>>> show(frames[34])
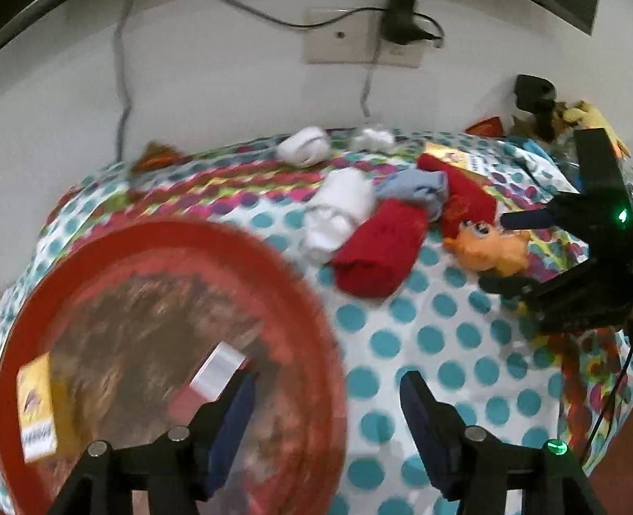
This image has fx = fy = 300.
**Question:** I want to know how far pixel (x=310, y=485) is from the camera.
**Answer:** 5.5 in

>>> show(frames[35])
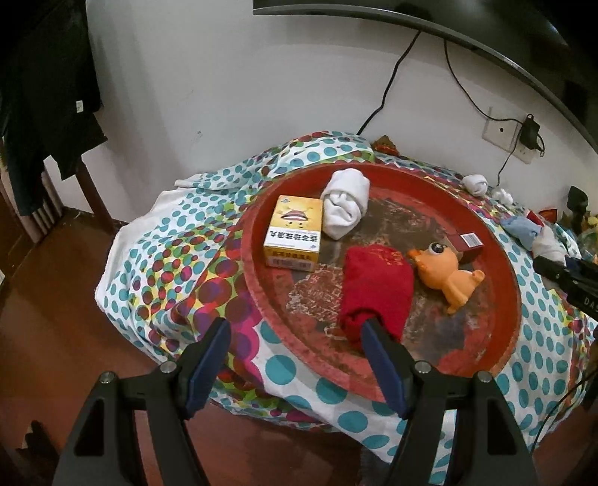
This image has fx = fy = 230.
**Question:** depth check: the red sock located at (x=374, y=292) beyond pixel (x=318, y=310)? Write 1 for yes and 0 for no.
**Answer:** 0

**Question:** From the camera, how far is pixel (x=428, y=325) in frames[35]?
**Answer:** 7.2 in

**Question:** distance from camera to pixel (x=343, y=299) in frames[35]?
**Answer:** 6.5 in

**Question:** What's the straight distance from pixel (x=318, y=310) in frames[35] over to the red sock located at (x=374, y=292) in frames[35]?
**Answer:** 2.4 in

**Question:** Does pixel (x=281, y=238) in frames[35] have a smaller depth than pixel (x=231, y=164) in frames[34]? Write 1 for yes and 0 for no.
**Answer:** 1

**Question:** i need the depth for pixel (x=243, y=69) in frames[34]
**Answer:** 12.8 in

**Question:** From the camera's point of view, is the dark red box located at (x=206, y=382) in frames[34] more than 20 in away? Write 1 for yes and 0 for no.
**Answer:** 0

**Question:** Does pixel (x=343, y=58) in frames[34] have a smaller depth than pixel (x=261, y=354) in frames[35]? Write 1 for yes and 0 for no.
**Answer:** 0

